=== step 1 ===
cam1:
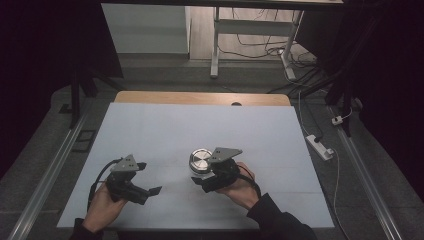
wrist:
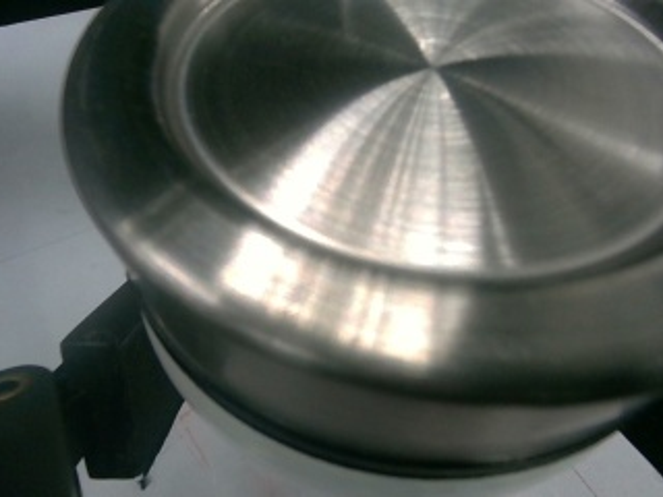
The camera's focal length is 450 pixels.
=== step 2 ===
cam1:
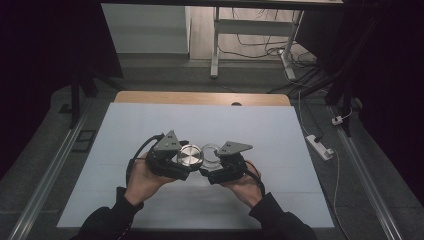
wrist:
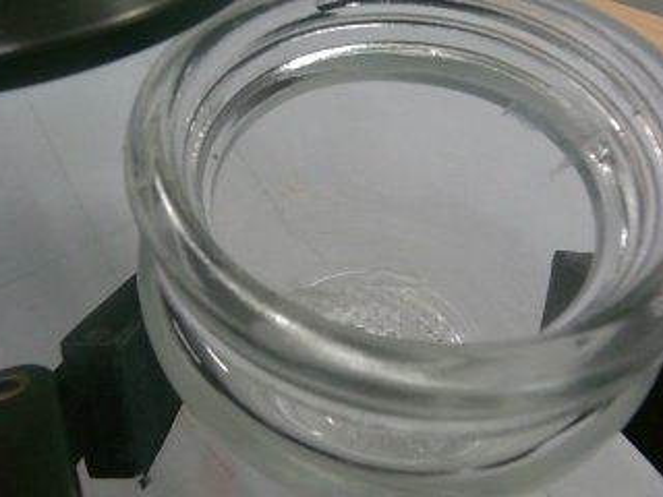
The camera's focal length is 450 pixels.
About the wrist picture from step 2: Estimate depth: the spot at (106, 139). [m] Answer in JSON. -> {"answer_m": 0.307}
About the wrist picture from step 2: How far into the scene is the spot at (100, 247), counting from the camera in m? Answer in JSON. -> {"answer_m": 0.245}
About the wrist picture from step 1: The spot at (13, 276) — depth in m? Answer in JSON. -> {"answer_m": 0.215}
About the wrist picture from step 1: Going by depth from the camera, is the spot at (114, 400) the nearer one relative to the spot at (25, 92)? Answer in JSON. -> {"answer": true}
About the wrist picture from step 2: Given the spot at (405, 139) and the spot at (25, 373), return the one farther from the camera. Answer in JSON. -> {"answer": "spot at (405, 139)"}
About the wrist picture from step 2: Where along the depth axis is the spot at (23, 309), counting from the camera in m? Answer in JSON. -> {"answer_m": 0.223}
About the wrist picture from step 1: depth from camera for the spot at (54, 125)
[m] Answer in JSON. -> {"answer_m": 0.284}
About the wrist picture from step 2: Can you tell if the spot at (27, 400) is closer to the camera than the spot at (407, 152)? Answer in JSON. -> {"answer": true}
